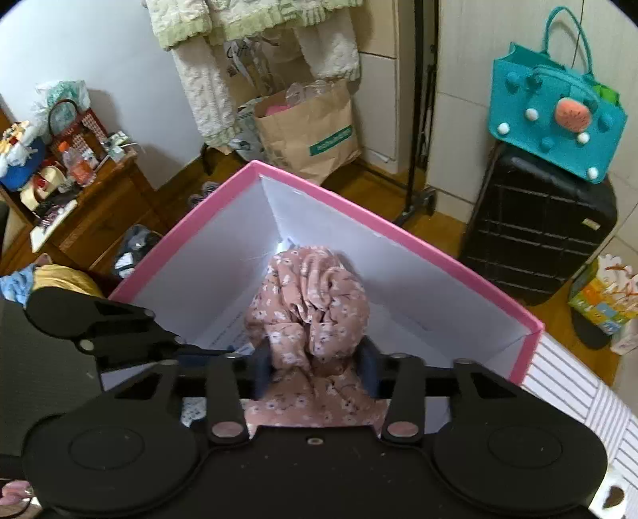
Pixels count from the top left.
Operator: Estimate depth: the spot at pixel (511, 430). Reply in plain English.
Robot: Depth: 2.0 inches.
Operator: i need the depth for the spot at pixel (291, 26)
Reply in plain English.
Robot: Its depth is about 21.5 inches.
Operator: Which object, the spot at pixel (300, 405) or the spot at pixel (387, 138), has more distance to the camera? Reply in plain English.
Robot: The spot at pixel (387, 138) is the farther one.
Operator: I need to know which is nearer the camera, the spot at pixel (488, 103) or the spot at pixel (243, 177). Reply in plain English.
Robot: It looks like the spot at pixel (243, 177) is nearer.
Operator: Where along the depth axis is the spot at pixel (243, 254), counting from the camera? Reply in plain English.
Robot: About 8.9 inches from the camera.
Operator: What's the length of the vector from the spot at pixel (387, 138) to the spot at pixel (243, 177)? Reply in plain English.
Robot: Roughly 39.8 inches in a straight line.
